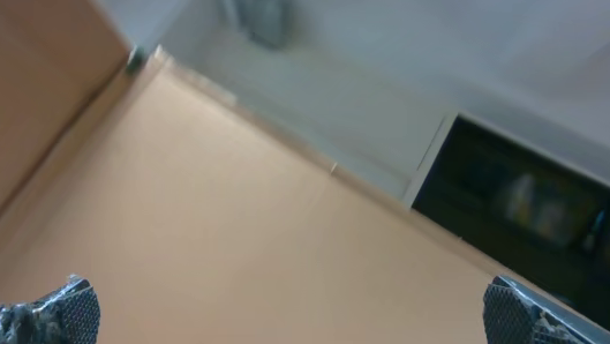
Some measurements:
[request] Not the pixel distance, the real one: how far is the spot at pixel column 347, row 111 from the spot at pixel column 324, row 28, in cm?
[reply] 60.4 cm
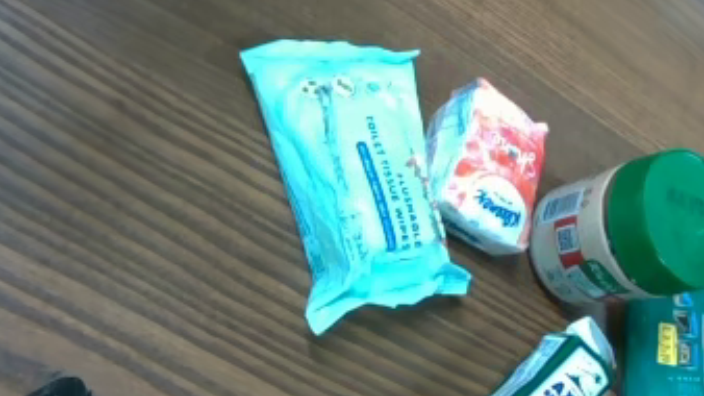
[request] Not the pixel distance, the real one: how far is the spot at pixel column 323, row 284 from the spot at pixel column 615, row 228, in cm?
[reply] 12.8 cm
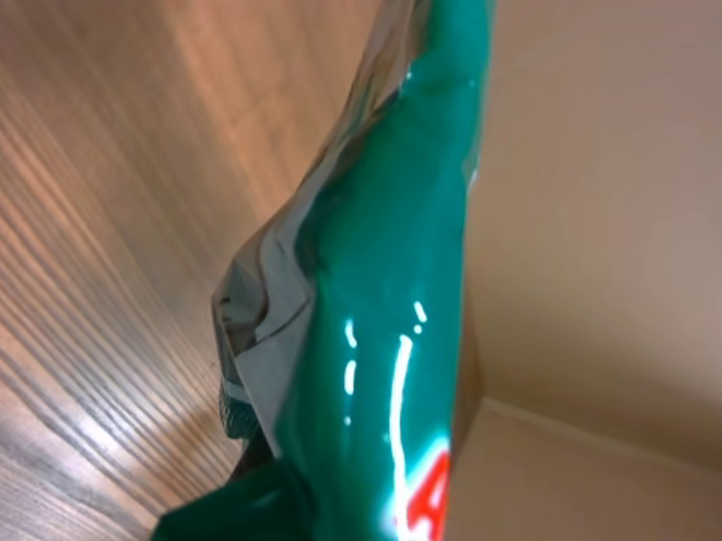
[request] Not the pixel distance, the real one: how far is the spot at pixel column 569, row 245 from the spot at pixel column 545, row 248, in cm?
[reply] 3.8 cm
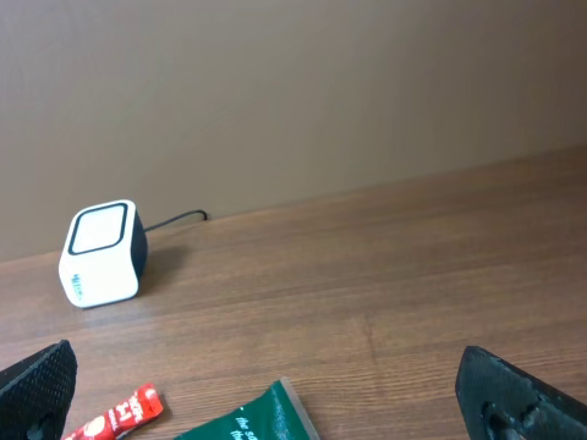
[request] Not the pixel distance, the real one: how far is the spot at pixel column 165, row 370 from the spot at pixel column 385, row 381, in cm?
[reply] 19.2 cm
